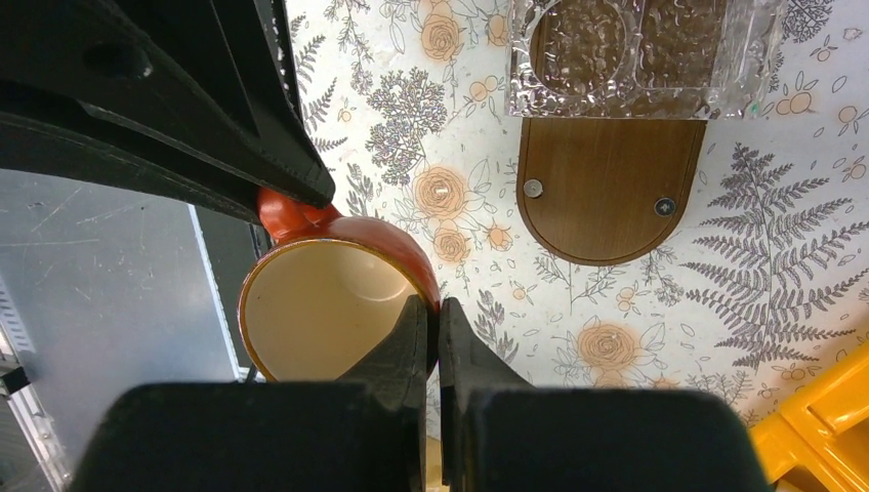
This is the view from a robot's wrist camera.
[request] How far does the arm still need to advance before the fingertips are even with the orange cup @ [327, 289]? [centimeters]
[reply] 1.1 centimeters more.
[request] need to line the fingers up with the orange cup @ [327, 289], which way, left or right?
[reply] Should be left.
